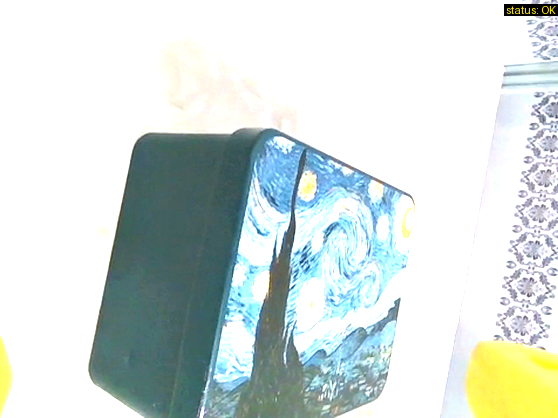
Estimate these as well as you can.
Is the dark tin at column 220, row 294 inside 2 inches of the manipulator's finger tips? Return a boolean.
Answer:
False
